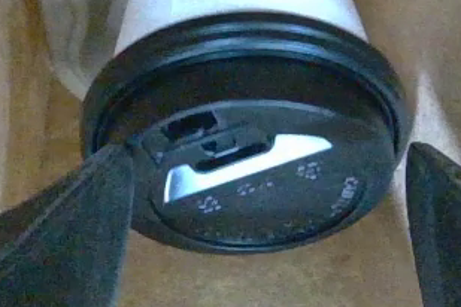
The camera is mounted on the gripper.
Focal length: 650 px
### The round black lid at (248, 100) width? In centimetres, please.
Approx. 7.8 cm.

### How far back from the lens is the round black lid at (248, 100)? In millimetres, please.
Approx. 140 mm.

